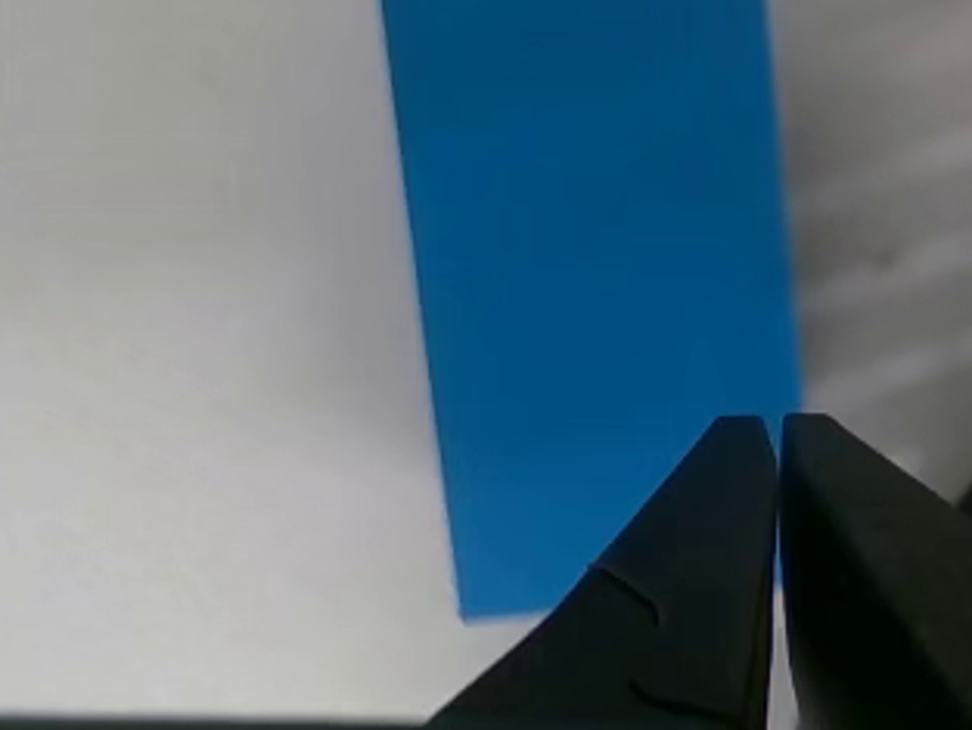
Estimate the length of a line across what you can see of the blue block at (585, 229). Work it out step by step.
Physical size ≈ 3.9 cm
Edges: (415, 249), (785, 206)
Size in the image = √((785 − 415)² + (249 − 206)²) = 372 px
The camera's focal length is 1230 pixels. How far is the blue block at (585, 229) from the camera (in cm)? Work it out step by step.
Depth = focal length × physical size / size in the image = 1230 × 3.9 / 372 = 12.9 cm
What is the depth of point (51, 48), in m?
0.160
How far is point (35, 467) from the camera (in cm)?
16.1
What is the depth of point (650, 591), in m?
0.069
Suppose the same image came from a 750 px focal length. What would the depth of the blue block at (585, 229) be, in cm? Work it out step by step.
Depth = focal length × physical size / size in the image = 750 × 3.9 / 372 = 7.9 cm
